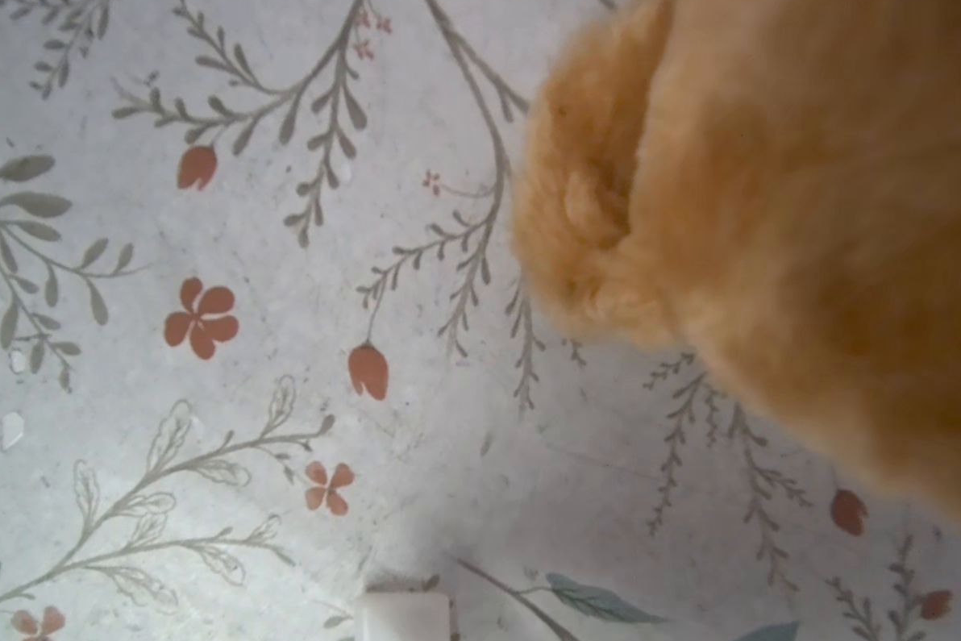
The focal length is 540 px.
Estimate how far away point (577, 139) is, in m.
0.097
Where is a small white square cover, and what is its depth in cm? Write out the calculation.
Position in the image: (406, 635)
Edges: (357, 639), (449, 637)
Apparent size = sqrt((449 - 357)^2 + (639 - 637)^2) = 92 px
Real size: about 2.1 cm
Distance = focal length * real size / apparent size = 540 * 2.1 / 92 = 12.3 cm
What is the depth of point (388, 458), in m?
0.123
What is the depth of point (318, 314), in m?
0.122
